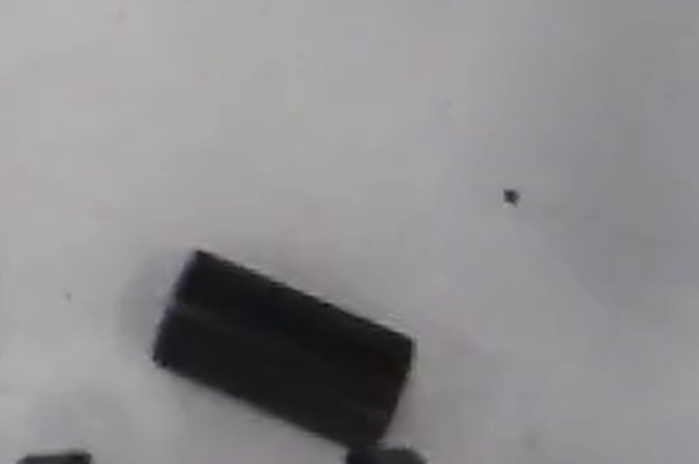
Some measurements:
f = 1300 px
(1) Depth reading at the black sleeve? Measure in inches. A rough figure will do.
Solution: 7
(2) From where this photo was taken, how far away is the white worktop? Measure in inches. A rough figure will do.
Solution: 9
